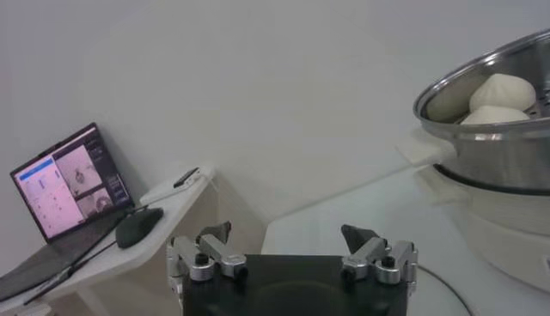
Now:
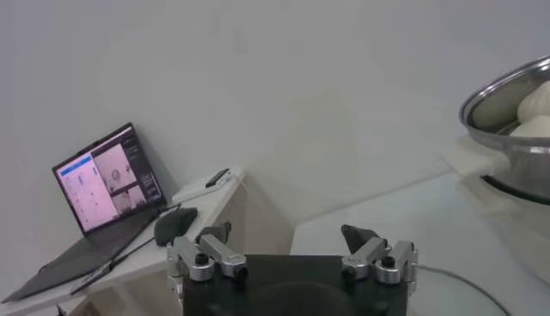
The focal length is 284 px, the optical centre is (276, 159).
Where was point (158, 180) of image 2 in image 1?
[125, 182]
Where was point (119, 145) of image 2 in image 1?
[82, 147]
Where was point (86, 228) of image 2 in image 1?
[49, 235]
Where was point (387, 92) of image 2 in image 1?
[352, 88]
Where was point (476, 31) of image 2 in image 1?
[434, 28]
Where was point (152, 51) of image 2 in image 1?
[114, 48]
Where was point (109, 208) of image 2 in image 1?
[74, 212]
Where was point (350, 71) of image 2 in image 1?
[315, 68]
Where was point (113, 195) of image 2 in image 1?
[77, 199]
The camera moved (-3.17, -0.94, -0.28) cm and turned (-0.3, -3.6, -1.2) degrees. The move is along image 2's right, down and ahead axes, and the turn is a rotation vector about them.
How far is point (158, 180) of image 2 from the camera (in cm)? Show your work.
In image 1: (125, 182)
Lens distortion: small
Without the rotation = (125, 182) rotated by (0.3, 3.6, 1.2) degrees = (147, 177)
Parallax in x = 147 − 158 = -11 px
Pixels from centre = 147 − 276 = -129 px
Depth = (focal length × move right − pixels from centre × move ahead) / parallax = (284 × (-3.17) − (-129) × (-0.28)) / (-11) = (-900.28 − 36.12) / (-11) = -936.4 / (-11) = 85.1 cm
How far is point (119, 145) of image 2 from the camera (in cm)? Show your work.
In image 1: (82, 147)
Lens distortion: small
Without the rotation = (82, 147) rotated by (0.3, 3.6, 1.2) degrees = (107, 142)
Parallax in x = 107 − 119 = -12 px
Pixels from centre = 107 − 276 = -169 px
Depth = (focal length × move right − pixels from centre × move ahead) / parallax = (284 × (-3.17) − (-169) × (-0.28)) / (-12) = (-900.28 − 47.32) / (-12) = -947.6 / (-12) = 79.0 cm
